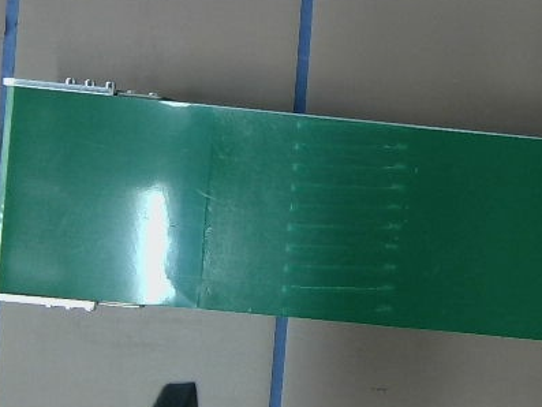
How far does the point at (x=430, y=243) lie from the point of view of this shot?
[a] 0.824 meters [b] 0.248 meters [c] 0.452 meters
c

how far away is the point at (x=78, y=302) from the camera in this shot
[a] 1.006 meters [b] 0.480 meters [c] 0.695 meters
b

Taking 0.4 meters as the threshold, is the point at (x=201, y=92) beyond it from the camera?
[a] Yes [b] No
a

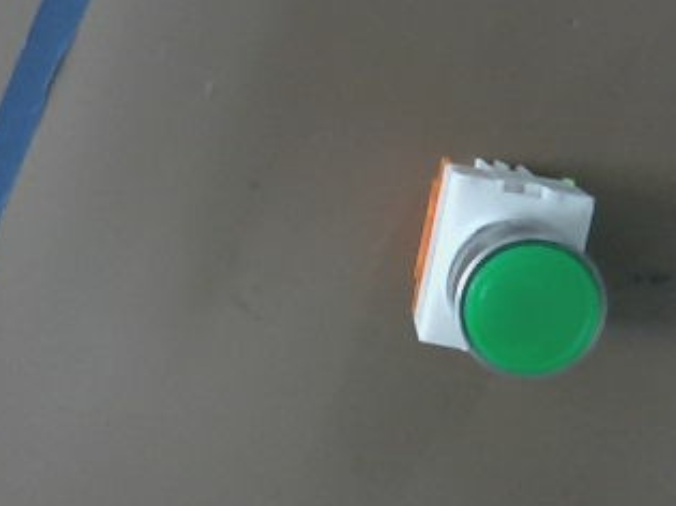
How far does the point at (x=612, y=481) lie from the point of view of this shot?
[a] 0.126 meters [b] 0.253 meters
b

how far away is the point at (x=84, y=168) from the camera in this shot
[a] 0.233 meters [b] 0.498 meters
a

Taking 0.1 meters as the threshold, is the point at (x=593, y=481) beyond it from the camera?
[a] No [b] Yes
b

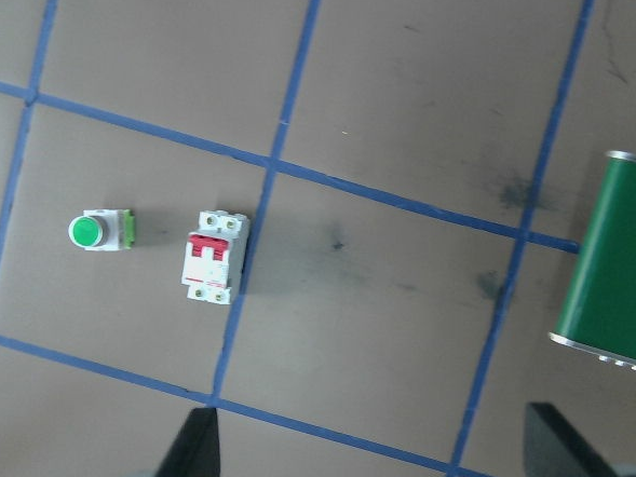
How far does the point at (x=391, y=58) lie from the point of view of this shot?
[a] 0.951 meters [b] 0.455 meters [c] 0.218 meters
b

how far away is the point at (x=161, y=3) from the camera in this shot
[a] 0.898 meters [b] 1.746 meters [c] 3.392 meters [d] 0.462 meters
d

Taking 0.3 meters as the threshold, is the point at (x=512, y=113) beyond it from the camera?
[a] No [b] Yes
b

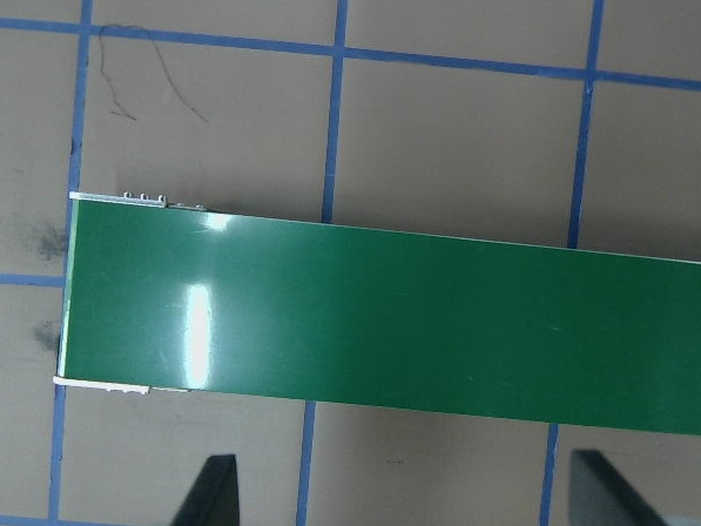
How far does the point at (x=325, y=26) lie from the point of view of this shot?
[a] 0.518 meters [b] 0.835 meters
a

how far away is the point at (x=563, y=28) from the camera in this shot
[a] 0.256 meters [b] 0.520 meters
b

Taking 0.7 meters as the threshold, is the point at (x=318, y=424) beyond it from the camera?
[a] No [b] Yes
a

